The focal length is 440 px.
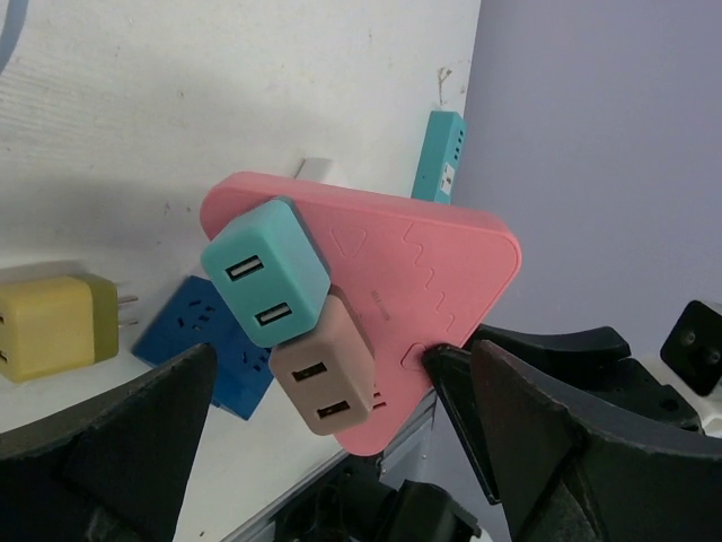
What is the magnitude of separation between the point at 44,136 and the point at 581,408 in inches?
9.31

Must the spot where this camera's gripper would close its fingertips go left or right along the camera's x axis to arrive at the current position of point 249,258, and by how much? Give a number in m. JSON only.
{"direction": "left", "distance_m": 0.028}

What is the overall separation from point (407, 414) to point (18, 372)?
0.173 m

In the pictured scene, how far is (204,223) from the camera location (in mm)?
169

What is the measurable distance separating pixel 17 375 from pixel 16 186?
8.2 centimetres

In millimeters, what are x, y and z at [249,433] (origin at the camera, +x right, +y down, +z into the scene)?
(-97, 130, 360)

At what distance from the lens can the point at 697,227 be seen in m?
0.551

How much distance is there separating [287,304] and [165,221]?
15.4 centimetres

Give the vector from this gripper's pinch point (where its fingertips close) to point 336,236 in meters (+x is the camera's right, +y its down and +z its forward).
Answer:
(-0.004, -0.039, 0.025)

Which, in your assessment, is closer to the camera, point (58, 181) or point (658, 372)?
point (58, 181)

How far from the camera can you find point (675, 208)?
1.839ft

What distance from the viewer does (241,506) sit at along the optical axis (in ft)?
1.217

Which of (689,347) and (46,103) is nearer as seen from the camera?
(46,103)

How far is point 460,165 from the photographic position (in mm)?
691

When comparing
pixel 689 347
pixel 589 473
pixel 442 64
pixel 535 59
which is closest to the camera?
pixel 589 473

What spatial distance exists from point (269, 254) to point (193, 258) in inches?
6.55

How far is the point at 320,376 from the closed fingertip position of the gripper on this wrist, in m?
0.014

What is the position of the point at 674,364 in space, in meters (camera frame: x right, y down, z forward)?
(0.170, 0.050, 0.241)

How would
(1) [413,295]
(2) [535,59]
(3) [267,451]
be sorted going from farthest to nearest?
(2) [535,59], (3) [267,451], (1) [413,295]

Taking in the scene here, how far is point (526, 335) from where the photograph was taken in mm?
244

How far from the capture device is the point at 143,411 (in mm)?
97

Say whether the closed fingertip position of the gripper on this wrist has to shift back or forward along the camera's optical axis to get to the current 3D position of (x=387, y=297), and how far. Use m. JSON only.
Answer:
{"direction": "forward", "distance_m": 0.038}

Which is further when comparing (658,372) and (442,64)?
(442,64)

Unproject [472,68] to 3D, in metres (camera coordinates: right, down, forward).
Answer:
(0.158, -0.315, 0.667)

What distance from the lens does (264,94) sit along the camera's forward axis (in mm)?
303

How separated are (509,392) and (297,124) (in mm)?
285

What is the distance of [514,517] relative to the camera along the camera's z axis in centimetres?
10.7
